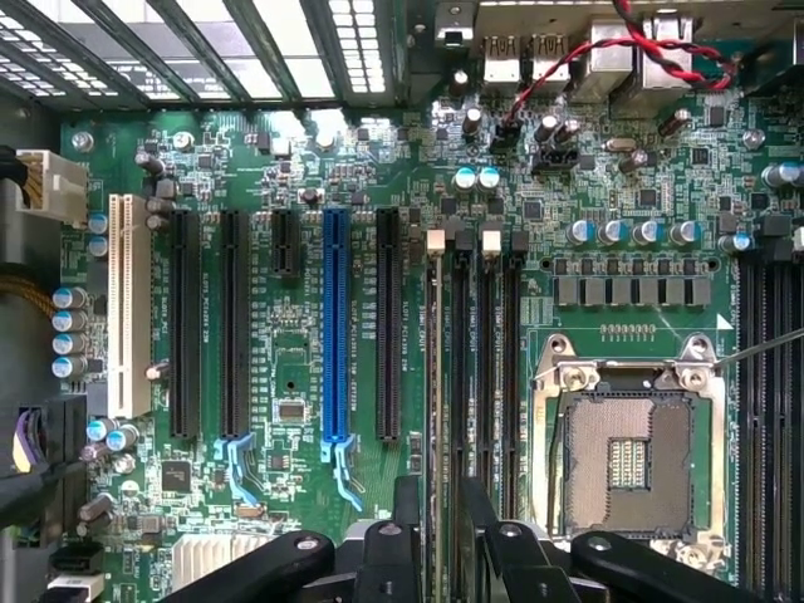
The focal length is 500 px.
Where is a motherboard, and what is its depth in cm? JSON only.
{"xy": [339, 302], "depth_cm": 19.3}
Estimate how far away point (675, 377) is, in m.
0.195
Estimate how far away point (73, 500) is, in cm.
19.4
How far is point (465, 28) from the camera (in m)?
0.173
